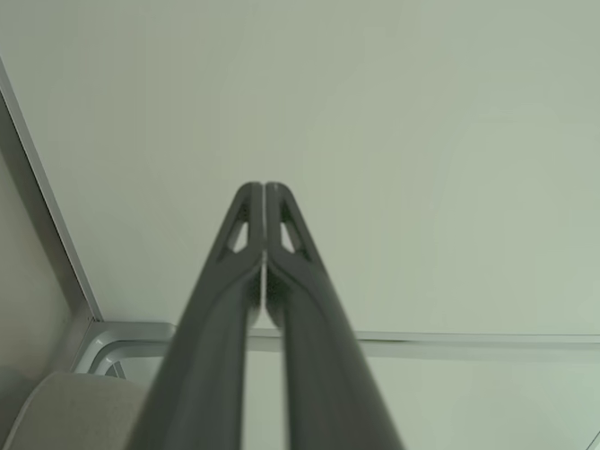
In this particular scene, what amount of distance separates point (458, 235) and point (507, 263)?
11.2cm

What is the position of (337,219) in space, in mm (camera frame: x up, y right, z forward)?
(12, 63, 740)

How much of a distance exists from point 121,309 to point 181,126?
47.1 cm

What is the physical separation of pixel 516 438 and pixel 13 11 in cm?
137.9

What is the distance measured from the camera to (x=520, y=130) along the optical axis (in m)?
0.622

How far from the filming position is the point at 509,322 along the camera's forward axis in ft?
2.949

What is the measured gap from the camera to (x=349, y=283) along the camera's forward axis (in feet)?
2.746

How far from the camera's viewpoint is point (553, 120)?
610 millimetres

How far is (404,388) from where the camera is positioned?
1053 mm

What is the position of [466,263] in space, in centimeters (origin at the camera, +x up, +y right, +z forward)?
(-6.4, 28.6, 79.9)

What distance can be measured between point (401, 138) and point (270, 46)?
229 mm

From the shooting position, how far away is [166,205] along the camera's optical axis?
723mm

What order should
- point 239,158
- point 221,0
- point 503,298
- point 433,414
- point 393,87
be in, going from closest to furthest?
1. point 221,0
2. point 393,87
3. point 239,158
4. point 503,298
5. point 433,414

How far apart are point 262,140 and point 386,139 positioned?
180mm

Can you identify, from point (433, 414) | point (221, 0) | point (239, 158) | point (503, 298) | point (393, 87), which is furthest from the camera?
point (433, 414)

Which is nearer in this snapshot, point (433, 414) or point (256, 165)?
point (256, 165)

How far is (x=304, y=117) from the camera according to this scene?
0.615 m

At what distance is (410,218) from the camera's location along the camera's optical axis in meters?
0.734

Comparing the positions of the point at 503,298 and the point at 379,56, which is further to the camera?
the point at 503,298

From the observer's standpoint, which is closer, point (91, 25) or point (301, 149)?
point (91, 25)

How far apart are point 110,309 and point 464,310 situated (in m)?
0.701

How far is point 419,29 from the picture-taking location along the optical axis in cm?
53.2

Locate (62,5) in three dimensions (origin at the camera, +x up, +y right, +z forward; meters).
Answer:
(0.284, -0.306, 0.508)
